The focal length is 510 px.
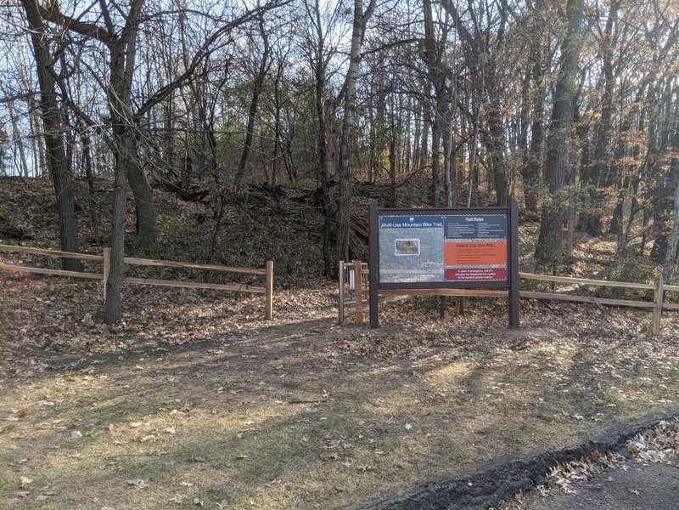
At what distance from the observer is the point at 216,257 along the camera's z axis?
14.7m

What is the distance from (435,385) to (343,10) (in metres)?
12.0

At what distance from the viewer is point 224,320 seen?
10258mm

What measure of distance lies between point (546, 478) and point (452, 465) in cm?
73

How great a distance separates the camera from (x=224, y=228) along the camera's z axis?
1647 centimetres

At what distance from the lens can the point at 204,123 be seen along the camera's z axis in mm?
13695

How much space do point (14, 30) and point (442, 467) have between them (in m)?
9.63

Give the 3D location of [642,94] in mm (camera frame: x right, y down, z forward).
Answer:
(11358, -6005, 19234)

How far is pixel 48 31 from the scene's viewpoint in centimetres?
789

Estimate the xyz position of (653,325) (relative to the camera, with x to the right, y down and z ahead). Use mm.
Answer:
(6597, 1469, 10750)

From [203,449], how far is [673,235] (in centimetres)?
1561

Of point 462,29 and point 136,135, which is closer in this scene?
point 136,135

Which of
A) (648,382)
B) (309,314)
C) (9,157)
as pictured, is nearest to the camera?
(648,382)

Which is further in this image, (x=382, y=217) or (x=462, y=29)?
(x=462, y=29)

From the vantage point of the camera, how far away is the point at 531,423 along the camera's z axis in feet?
16.5

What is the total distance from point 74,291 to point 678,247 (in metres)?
19.8

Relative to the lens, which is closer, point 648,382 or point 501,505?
point 501,505

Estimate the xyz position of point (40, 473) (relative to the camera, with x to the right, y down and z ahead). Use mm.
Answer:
(-2199, 1606, 3766)

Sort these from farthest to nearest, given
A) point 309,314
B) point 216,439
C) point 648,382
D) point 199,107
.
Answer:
1. point 199,107
2. point 309,314
3. point 648,382
4. point 216,439

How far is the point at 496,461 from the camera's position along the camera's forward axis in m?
4.12

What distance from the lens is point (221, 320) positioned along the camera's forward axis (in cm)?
1032

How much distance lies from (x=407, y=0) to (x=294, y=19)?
4.97 m

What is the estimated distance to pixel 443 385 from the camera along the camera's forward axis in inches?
248
